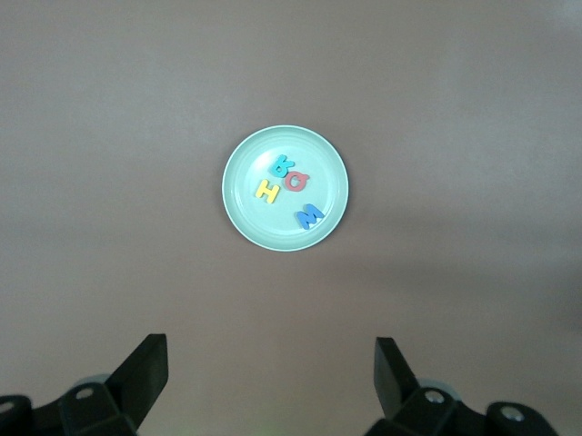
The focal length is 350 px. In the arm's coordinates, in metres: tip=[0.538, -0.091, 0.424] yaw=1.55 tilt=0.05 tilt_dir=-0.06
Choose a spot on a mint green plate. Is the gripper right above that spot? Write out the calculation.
Mint green plate: at (274, 224)
Going straight down, the gripper lands at: (288, 224)
Gap right in the picture ~ -0.024 m
Gap up in the picture ~ 0.000 m
Picture right, in the arm's axes = (cos(yaw), sin(yaw)) = (cos(1.55), sin(1.55)) = (0.021, 1.000)
Picture up, in the arm's axes = (-sin(yaw), cos(yaw)) = (-1.000, 0.021)
Move = gap right * picture right + gap up * picture up = -0.024 * (0.021, 1.000) + 0.000 * (-1.000, 0.021) = (-0.001, -0.024) m
Goal = tip + move = (0.538, -0.091) + (-0.001, -0.024) = (0.537, -0.115) m
Distance to move = sqrt((-0.001)**2 + (-0.024)**2) = 0.024 m
Lined up (within 0.02 m)? 0.024 >= 0.02, so no
